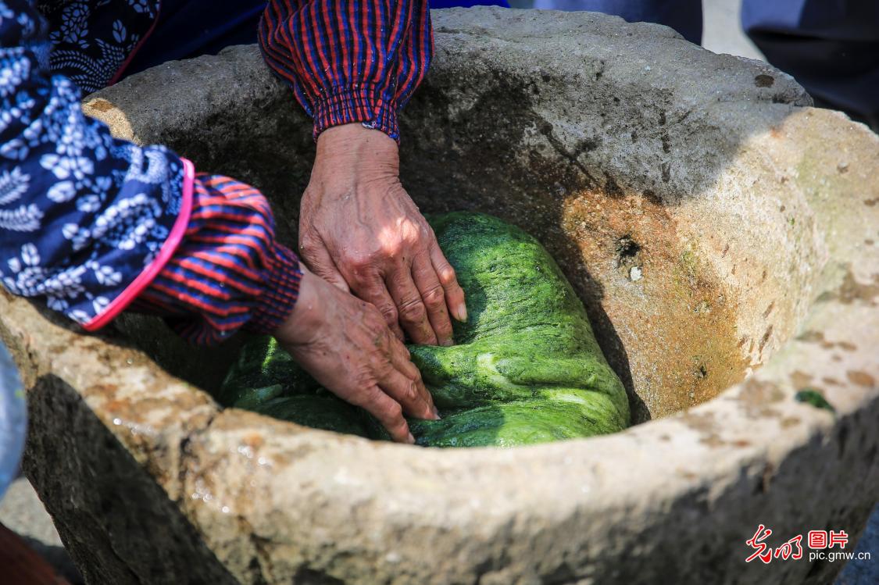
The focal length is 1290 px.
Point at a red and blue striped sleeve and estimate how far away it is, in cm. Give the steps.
Location: (225, 267)
Edges: (198, 343), (253, 188)
Span in the image = sqrt((253 - 198)^2 + (343 - 188)^2) = 164 px
True span ≈ 11.5 cm
Depth = focal length * true span / span in the image = 1290 * 11.5 / 164 = 90.5 cm
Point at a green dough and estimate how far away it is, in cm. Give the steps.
Location: (489, 359)
Edges: (218, 398), (594, 338)
Span in the image = sqrt((594 - 218)^2 + (398 - 338)^2) = 381 px
True span ≈ 32.6 cm
Depth = focal length * true span / span in the image = 1290 * 32.6 / 381 = 110.4 cm
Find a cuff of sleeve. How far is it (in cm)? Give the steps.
Location: (159, 261)
Edges: (97, 329), (194, 166)
Span in the image = sqrt((194 - 97)^2 + (329 - 166)^2) = 190 px
True span ≈ 12.9 cm
Depth = focal length * true span / span in the image = 1290 * 12.9 / 190 = 87.6 cm
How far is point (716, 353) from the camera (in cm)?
111.0
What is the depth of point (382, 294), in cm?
111.8
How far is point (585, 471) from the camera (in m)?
0.798
